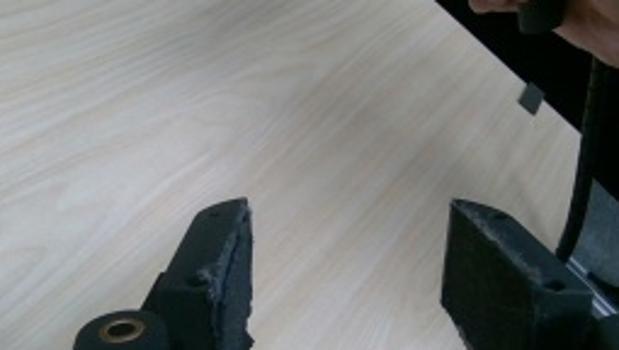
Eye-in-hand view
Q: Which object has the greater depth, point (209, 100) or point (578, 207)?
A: point (578, 207)
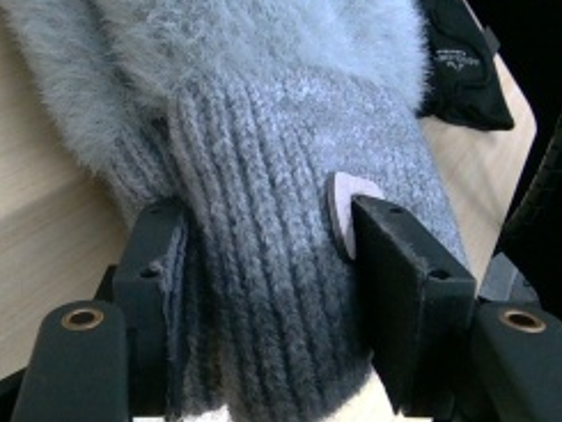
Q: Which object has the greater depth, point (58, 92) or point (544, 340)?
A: point (58, 92)
